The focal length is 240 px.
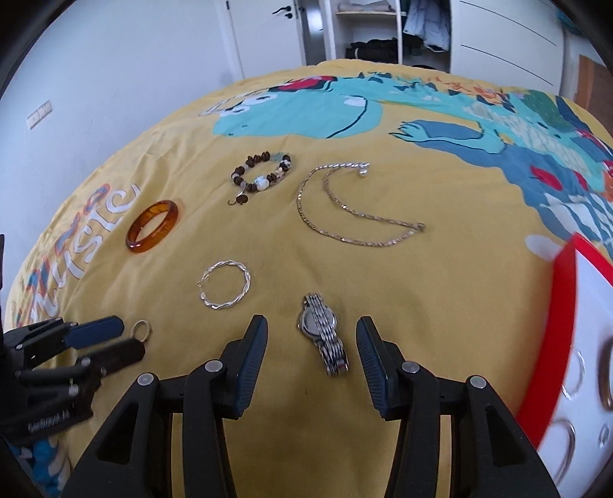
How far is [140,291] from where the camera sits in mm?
163

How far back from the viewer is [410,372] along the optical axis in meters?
0.07

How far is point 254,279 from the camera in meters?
0.16

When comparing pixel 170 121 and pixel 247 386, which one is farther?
pixel 170 121

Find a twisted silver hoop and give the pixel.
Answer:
[247,282]

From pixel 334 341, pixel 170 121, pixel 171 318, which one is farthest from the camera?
pixel 170 121

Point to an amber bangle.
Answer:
(155, 210)

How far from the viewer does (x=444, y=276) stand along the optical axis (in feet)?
0.46

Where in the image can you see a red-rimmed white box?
(563, 291)

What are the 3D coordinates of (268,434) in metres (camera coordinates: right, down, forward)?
(-0.023, 0.092, 0.099)

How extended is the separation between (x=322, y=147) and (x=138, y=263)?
0.23m

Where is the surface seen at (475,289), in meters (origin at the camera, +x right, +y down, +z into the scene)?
(0.108, 0.018, 0.128)

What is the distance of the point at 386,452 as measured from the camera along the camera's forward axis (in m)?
0.09

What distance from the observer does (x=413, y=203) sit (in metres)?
0.18

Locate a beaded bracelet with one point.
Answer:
[263,185]

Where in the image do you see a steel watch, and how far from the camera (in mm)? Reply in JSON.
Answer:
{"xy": [318, 324], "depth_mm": 134}

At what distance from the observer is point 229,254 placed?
6.86 inches

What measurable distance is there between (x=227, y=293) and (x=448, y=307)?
14.5 cm

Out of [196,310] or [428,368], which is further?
[196,310]

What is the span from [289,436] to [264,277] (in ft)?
0.34

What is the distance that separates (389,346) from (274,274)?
0.10 m

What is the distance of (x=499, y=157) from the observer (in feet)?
0.71

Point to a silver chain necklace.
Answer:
[383,243]
